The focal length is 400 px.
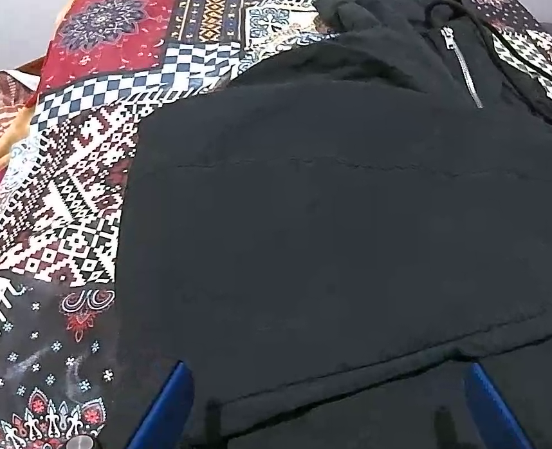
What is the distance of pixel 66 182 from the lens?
12.77 inches

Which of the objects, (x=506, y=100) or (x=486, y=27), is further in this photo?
(x=486, y=27)

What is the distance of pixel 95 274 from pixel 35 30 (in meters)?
1.390

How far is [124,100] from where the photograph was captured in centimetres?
36.0

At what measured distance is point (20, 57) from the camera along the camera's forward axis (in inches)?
46.32

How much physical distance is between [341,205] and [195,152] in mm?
101

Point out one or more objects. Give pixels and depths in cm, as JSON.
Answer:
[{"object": "patchwork quilt", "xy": [84, 180], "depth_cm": 32.4}, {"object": "black zip hoodie", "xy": [367, 231], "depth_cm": 20.9}]

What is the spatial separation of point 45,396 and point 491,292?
0.824 ft

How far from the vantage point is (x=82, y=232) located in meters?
0.257

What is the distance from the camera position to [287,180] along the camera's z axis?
0.754ft

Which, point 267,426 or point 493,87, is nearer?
point 267,426

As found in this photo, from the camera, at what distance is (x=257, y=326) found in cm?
17.4

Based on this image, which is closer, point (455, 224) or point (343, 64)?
point (455, 224)

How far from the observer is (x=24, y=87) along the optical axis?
0.691m

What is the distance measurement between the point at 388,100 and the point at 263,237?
0.469ft

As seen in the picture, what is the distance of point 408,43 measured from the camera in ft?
1.012

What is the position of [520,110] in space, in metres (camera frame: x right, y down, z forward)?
(0.219, -0.111, 0.302)

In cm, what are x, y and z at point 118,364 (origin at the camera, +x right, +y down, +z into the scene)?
(-7.8, 6.5, 17.2)
